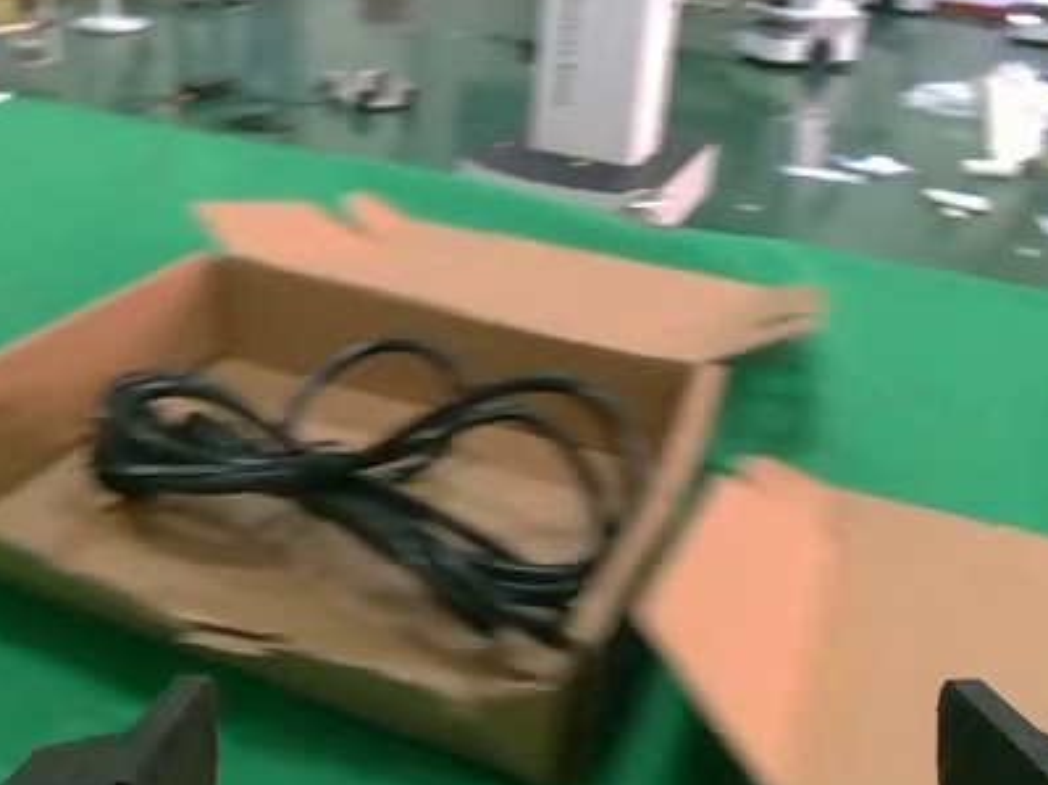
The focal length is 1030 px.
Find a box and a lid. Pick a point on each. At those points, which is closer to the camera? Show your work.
Box: at (258, 586), depth: about 35.8 cm
Lid: at (613, 303), depth: about 58.1 cm
Comparison: 35.8 < 58.1
Answer: box
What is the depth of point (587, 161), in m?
2.649
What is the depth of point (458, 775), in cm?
29.1
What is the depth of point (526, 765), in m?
0.281
